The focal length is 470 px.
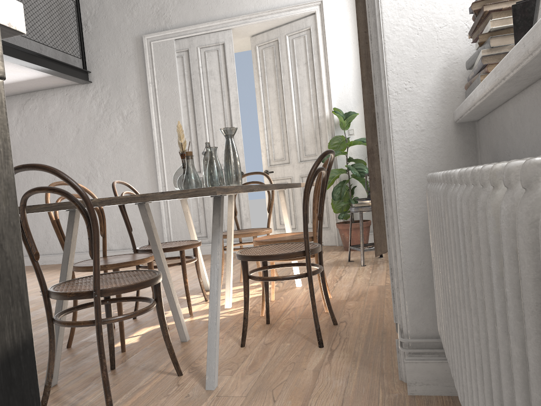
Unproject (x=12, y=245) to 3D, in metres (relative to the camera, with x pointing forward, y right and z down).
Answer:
(0.41, -0.23, 0.03)

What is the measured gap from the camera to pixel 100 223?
2827 mm

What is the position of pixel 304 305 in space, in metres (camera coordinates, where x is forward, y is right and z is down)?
(2.97, 0.22, 0.63)

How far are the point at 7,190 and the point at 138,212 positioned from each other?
242 inches

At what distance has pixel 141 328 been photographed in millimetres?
2808

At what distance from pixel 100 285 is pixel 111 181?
4.87m

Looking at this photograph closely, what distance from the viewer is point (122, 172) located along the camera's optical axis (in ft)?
20.9

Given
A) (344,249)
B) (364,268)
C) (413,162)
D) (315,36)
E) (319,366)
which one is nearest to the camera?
(413,162)

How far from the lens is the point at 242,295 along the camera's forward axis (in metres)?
3.44

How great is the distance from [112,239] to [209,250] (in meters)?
1.45

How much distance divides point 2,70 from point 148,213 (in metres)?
1.80

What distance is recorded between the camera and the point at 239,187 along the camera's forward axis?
71.2 inches

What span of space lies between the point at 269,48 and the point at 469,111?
5166 millimetres

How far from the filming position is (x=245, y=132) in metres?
47.6

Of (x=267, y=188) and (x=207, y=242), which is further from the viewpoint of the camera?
(x=207, y=242)

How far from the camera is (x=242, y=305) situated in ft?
10.3

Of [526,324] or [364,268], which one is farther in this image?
[364,268]

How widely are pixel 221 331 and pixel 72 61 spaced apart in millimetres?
5326

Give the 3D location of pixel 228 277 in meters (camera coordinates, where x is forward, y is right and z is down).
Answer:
(3.16, -0.28, 0.47)

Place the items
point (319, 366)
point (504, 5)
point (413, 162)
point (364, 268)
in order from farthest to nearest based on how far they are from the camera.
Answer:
point (364, 268)
point (319, 366)
point (413, 162)
point (504, 5)

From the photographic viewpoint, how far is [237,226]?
3901 millimetres

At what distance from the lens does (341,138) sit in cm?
535
